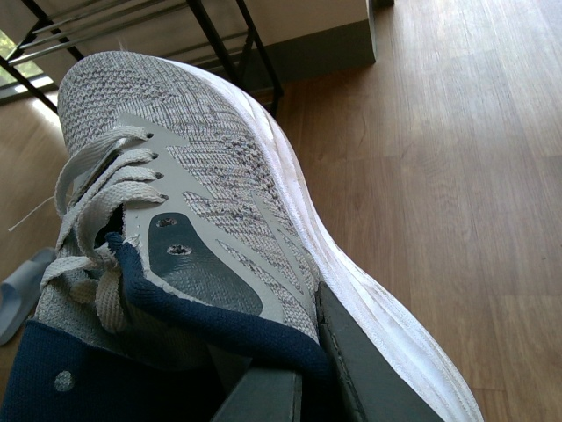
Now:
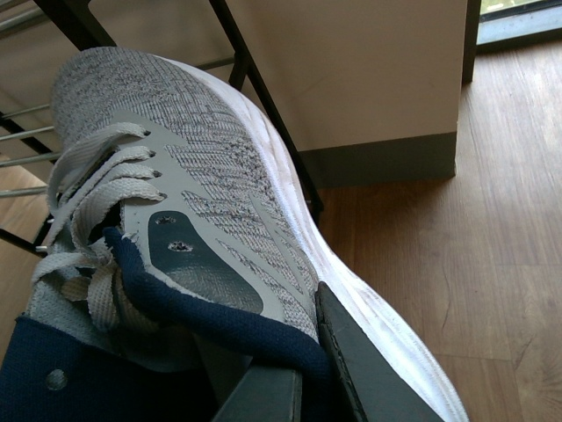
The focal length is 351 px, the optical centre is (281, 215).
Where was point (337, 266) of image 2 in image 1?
moved
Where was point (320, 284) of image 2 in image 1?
on the gripper
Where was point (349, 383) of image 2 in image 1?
on the gripper
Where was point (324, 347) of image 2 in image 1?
on the gripper
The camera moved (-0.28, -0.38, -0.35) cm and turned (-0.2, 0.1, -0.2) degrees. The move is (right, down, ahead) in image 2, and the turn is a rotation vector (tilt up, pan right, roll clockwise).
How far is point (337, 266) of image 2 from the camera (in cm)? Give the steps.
Same point in image 1: it moved, so can't triangulate
Depth ≈ 13.4 cm
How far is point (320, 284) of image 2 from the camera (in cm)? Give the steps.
Same point in image 1: it moves with the camera, so can't triangulate
Depth ≈ 9.2 cm
